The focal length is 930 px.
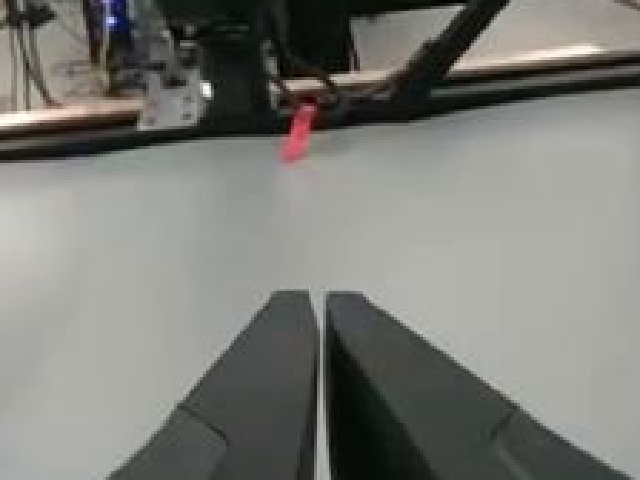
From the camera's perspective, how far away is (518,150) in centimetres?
72.1

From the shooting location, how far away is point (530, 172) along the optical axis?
67.9 centimetres

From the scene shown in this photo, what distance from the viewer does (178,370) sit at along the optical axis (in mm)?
480

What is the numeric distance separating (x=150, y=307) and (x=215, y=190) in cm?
17.5

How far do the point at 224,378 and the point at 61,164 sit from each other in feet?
2.389

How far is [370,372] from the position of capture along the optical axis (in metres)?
0.083

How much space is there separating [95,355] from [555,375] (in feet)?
0.780

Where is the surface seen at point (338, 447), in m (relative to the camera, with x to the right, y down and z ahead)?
(0.002, 0.020, 0.093)

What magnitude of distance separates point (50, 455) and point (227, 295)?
0.159 m

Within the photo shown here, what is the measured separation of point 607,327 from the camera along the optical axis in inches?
19.23

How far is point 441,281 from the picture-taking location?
0.545 metres

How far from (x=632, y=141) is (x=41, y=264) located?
44.1 centimetres

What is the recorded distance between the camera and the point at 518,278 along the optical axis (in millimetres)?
542

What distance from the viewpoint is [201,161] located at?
75.1cm

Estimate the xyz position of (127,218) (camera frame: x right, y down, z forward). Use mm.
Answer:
(-141, -16, 661)

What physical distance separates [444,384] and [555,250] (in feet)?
1.649

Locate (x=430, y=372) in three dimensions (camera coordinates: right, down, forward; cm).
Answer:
(0.9, 1.1, 8.3)

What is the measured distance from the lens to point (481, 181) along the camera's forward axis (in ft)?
2.197
